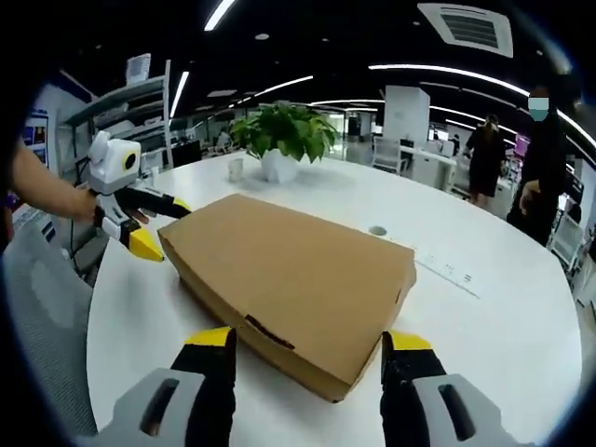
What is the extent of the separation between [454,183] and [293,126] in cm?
277.6

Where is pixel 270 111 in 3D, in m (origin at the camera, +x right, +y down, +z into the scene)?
(-0.113, -0.397, 0.512)

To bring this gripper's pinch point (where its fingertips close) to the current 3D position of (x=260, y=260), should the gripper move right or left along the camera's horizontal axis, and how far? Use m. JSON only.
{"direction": "left", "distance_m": 0.051}

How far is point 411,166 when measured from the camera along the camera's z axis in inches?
108.71

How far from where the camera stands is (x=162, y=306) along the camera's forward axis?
219mm

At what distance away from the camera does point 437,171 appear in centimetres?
227.8

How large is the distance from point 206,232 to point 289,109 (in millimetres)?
531

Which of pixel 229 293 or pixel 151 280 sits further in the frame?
pixel 151 280

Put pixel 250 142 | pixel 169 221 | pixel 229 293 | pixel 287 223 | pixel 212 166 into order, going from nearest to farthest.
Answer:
pixel 229 293, pixel 287 223, pixel 169 221, pixel 250 142, pixel 212 166

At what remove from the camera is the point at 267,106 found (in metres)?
0.510

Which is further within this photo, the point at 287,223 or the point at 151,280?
the point at 151,280

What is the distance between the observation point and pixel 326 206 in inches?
20.16

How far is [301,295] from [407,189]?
28.51 inches

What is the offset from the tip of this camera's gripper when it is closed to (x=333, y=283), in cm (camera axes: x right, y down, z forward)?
(0.9, -2.3, 1.3)

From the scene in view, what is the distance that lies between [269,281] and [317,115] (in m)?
0.630

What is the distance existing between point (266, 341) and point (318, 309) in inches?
1.59

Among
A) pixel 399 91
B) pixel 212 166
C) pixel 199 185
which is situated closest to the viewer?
pixel 199 185

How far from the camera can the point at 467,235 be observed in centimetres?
39.5

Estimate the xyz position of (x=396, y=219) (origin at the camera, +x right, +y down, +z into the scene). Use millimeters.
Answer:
(224, -49, 456)

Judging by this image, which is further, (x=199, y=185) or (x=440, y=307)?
(x=199, y=185)

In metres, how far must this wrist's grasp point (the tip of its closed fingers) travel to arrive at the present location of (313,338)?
0.025

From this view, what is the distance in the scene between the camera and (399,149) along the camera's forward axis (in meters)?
2.594

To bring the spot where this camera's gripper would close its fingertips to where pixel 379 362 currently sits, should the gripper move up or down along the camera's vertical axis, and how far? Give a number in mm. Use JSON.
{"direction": "down", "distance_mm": 76}

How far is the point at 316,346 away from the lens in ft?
0.325

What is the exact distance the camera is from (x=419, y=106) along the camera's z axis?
3612 millimetres

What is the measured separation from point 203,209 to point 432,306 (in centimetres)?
36.6

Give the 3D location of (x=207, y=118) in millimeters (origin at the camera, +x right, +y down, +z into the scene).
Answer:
(-3261, -3942, 4968)
